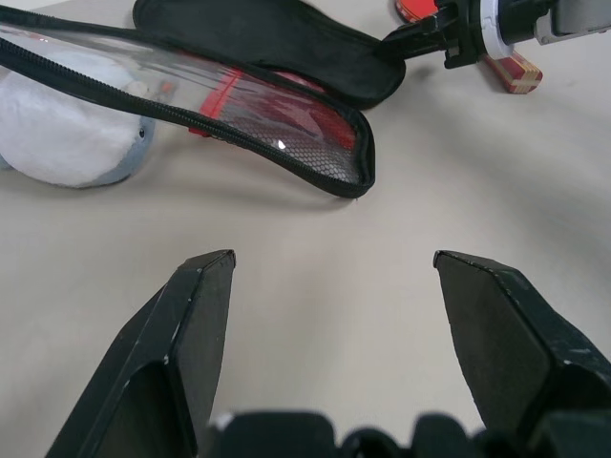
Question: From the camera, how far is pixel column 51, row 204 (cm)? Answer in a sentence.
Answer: Pixel column 51, row 204 is at a depth of 20.9 cm.

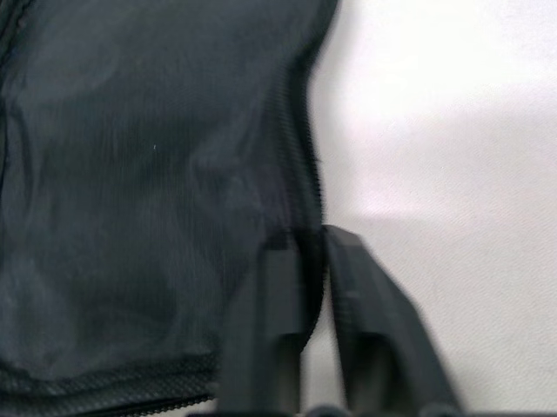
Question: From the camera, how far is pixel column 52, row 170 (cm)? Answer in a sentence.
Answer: Pixel column 52, row 170 is at a depth of 14.2 cm.

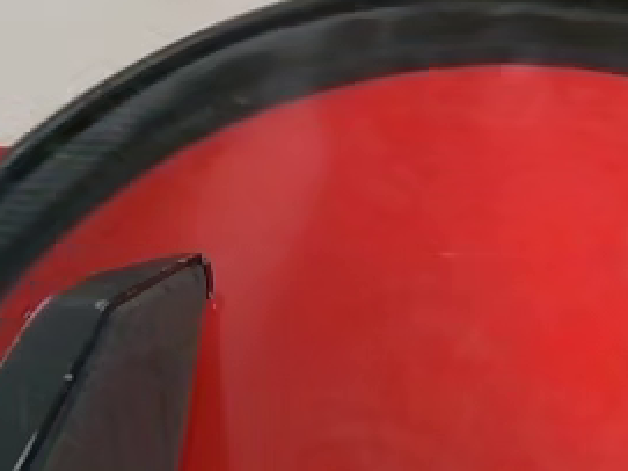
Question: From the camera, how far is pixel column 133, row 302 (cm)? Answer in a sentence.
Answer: Pixel column 133, row 302 is at a depth of 8.1 cm.

